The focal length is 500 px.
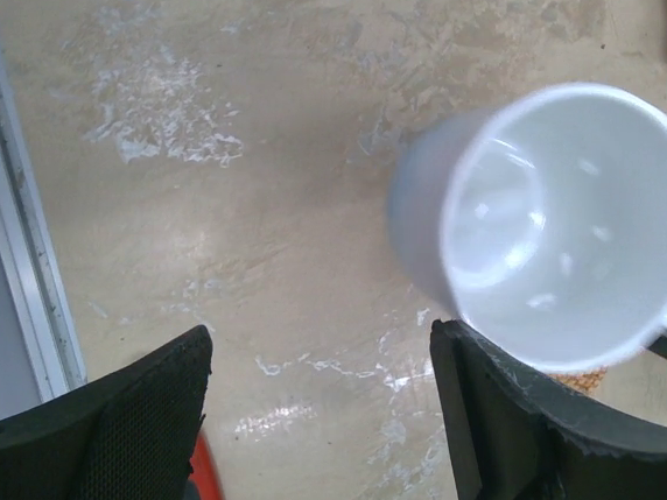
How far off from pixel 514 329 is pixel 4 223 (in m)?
0.296

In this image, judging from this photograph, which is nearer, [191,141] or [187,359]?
[187,359]

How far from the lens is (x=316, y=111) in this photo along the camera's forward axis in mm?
319

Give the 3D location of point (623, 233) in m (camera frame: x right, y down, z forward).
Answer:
(0.105, -0.006, 0.176)

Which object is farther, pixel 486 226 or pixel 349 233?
pixel 349 233

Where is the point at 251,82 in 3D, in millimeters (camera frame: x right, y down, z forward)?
(-50, -104, 311)

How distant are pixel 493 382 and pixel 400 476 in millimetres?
283

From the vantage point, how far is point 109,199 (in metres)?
0.306

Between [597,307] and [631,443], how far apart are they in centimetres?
12.7

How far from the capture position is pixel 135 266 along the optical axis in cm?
31.1

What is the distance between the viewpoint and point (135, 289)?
312mm

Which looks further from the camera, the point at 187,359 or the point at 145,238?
the point at 145,238

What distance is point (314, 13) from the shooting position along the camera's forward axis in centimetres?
31.3

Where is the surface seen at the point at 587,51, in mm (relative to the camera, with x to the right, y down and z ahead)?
(178, -139, 341)

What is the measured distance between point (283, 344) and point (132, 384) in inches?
9.17

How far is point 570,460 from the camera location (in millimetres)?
63

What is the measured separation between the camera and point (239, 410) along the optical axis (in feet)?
1.073

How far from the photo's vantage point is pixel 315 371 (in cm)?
33.2

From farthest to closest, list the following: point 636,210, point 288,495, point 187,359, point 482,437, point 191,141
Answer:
point 288,495 → point 191,141 → point 636,210 → point 187,359 → point 482,437

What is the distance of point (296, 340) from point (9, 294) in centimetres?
17.5

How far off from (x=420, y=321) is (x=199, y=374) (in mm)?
224

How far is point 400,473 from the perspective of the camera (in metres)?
0.347

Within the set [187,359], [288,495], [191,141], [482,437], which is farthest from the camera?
[288,495]
